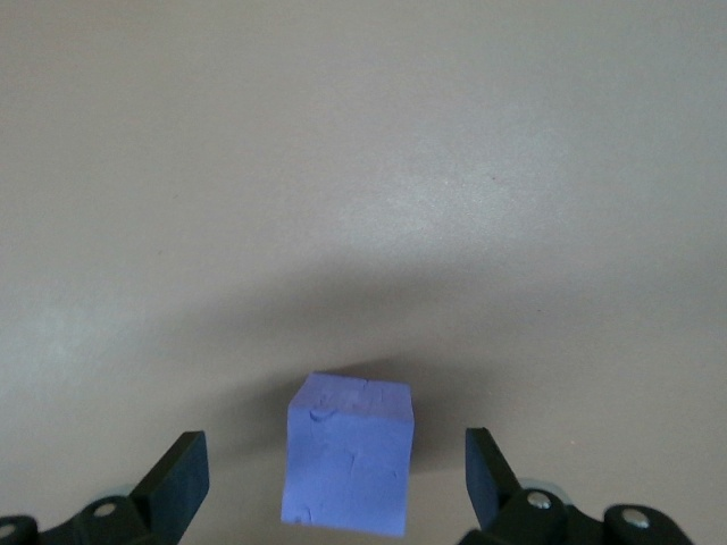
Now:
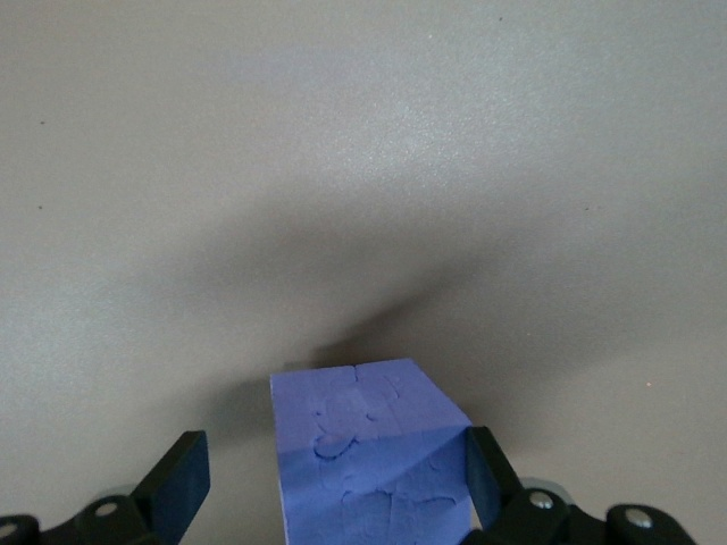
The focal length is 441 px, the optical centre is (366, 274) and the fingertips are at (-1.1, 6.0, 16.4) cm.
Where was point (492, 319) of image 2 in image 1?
[469, 358]
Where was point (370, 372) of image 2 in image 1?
[374, 386]
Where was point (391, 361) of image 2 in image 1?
[394, 383]
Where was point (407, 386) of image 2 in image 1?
[391, 397]
